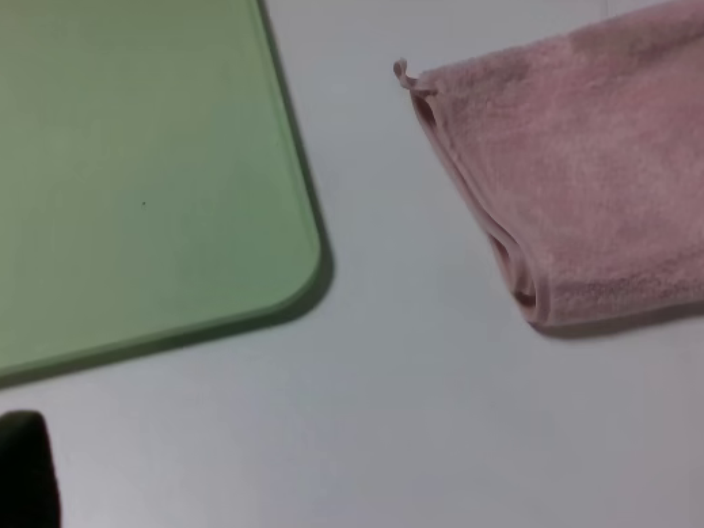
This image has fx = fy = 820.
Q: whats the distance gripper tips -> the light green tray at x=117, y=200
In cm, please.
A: About 35.2cm.
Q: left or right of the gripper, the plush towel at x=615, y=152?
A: Right.
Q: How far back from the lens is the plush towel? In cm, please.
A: About 43.0cm.
